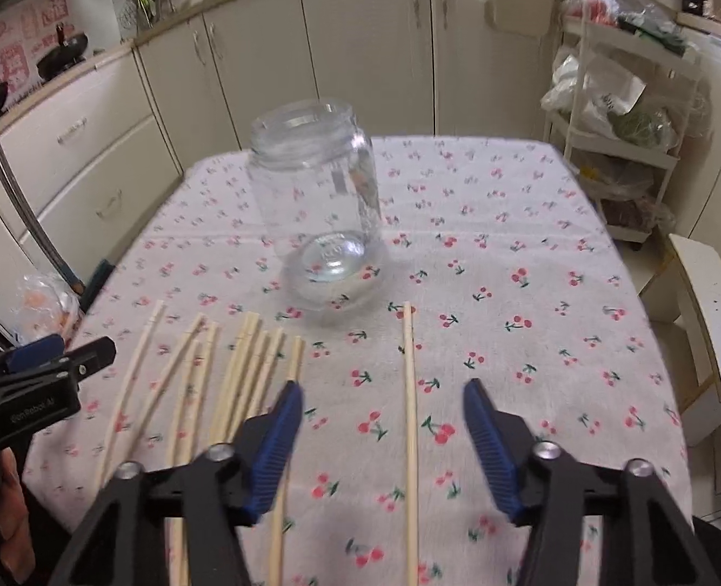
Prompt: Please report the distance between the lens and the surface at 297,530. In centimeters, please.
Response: 13.7 cm

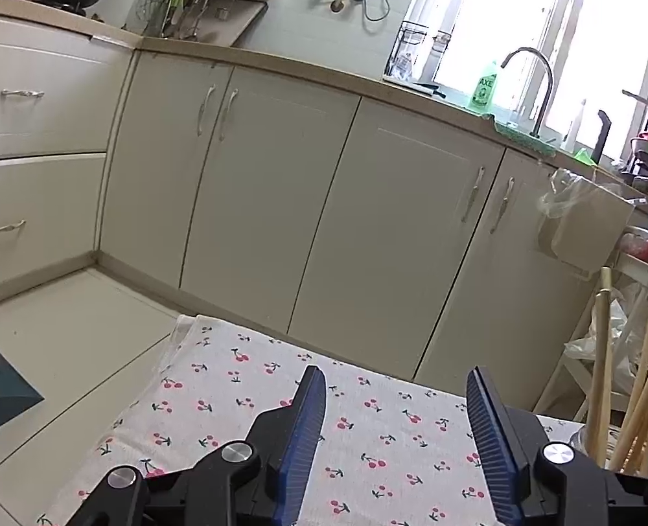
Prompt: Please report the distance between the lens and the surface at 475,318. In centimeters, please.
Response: 96.1 cm

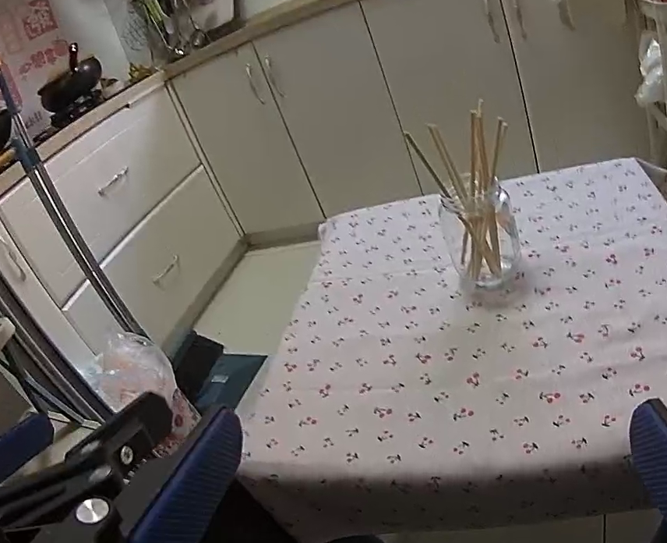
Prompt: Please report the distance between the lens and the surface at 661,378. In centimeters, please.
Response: 33.4 cm

